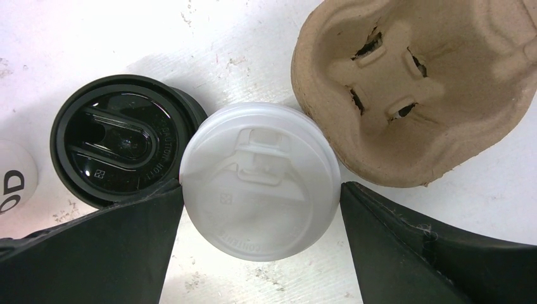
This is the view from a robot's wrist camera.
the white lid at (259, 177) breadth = 7.8 centimeters
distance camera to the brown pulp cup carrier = 17.2 centimeters
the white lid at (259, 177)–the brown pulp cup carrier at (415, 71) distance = 12.3 centimeters
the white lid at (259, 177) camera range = 13.0 centimeters
